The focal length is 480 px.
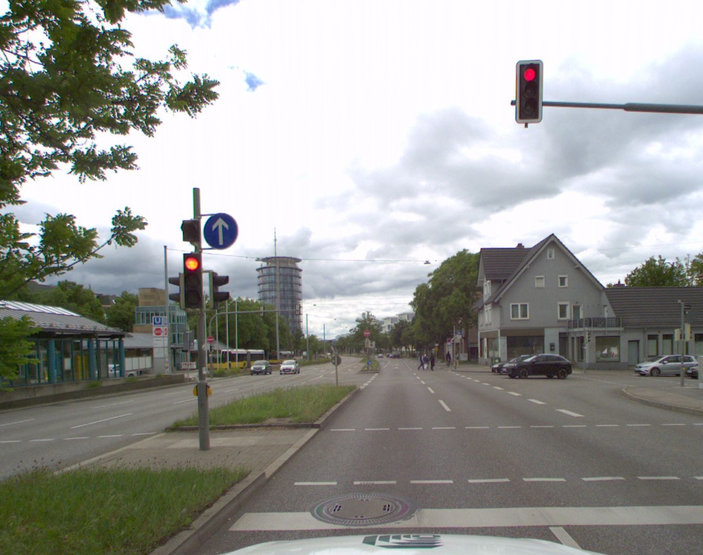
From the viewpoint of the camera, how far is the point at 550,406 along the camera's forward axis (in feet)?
41.9

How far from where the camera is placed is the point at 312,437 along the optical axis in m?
8.67

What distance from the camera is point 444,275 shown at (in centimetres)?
6111

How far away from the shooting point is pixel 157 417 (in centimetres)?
1300

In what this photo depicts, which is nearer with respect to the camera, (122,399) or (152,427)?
(152,427)

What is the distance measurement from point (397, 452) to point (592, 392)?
13397 millimetres

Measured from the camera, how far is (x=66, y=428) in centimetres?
1194

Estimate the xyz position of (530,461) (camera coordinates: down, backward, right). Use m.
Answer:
(2.54, -6.20, 2.52)

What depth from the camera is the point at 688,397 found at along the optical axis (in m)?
13.1

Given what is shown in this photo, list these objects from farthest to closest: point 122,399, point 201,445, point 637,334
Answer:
point 637,334, point 122,399, point 201,445

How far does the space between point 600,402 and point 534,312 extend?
30.1 meters

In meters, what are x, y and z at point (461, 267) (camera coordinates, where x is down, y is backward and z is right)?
(-1.07, -60.27, 14.23)

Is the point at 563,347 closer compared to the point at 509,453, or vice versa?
the point at 509,453

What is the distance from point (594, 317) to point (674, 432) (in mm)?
32391

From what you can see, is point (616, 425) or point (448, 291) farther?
point (448, 291)

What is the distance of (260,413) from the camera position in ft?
33.8

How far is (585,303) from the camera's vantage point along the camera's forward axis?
41900mm

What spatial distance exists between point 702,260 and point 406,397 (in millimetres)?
57052

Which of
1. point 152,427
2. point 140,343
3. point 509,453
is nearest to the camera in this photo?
point 509,453

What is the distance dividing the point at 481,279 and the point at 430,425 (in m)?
42.4

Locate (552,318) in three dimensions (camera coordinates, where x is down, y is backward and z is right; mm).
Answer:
(3630, -42015, 18505)

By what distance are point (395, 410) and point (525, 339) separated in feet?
131

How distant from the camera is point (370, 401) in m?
15.0
